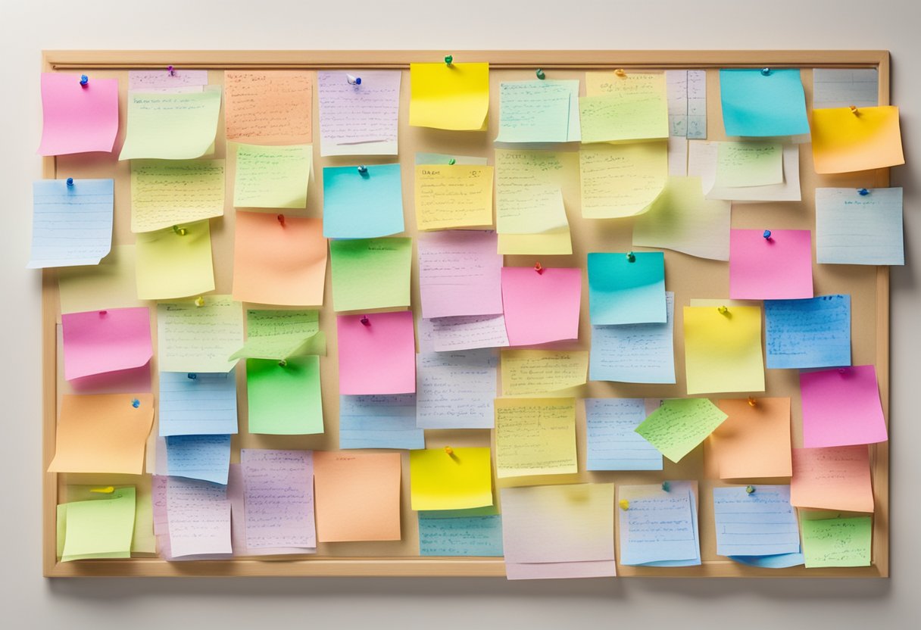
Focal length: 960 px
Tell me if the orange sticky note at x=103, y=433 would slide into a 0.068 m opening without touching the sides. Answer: no
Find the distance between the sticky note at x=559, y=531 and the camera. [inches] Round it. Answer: 35 in
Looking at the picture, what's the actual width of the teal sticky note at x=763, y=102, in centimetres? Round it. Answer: 8 cm
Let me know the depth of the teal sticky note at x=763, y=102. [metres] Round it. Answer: 0.87 m
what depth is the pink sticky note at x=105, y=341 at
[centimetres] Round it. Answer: 88 cm
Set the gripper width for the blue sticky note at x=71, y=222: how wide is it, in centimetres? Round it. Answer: 8 cm
